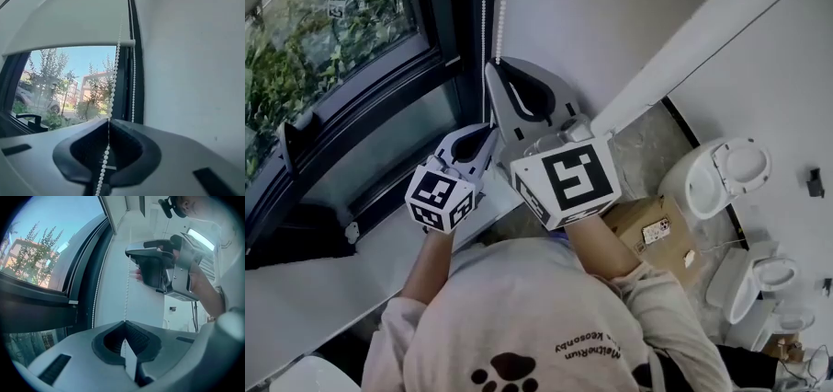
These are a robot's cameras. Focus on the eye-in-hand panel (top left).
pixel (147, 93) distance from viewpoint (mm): 212
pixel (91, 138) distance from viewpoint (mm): 80
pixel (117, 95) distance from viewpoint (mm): 260
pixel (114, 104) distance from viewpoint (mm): 257
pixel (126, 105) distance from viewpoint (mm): 259
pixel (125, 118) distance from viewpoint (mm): 254
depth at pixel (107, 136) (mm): 108
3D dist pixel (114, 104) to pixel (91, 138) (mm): 179
